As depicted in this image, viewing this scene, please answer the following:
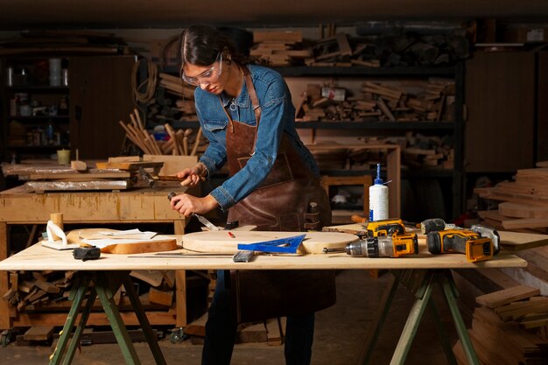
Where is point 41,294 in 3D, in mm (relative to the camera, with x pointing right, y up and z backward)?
(-1560, -752, -4914)

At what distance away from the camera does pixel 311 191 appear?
137 inches

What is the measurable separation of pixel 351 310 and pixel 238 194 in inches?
115

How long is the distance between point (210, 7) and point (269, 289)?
17.7ft

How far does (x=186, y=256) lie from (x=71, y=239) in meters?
0.62

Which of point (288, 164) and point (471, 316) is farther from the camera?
point (471, 316)

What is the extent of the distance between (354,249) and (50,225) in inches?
50.3

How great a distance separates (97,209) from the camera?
4.68 meters

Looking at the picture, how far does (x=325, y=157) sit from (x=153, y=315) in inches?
152

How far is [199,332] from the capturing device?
484 cm

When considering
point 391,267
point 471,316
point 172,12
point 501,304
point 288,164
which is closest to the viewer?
point 391,267

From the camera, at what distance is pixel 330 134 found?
905cm

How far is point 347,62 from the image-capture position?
841cm

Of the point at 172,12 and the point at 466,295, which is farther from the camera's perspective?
the point at 172,12

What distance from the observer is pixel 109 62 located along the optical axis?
28.8ft

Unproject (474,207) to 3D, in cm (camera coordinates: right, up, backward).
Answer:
(236, -30, -862)

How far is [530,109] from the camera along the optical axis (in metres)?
8.68

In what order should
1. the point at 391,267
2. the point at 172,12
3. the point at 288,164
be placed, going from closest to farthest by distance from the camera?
the point at 391,267
the point at 288,164
the point at 172,12

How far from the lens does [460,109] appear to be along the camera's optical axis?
27.9 ft

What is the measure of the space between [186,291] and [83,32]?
4.57 m

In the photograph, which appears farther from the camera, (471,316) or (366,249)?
(471,316)

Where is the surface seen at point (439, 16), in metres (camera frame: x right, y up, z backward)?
(1.96, 1.97, -8.69)

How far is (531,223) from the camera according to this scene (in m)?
4.89
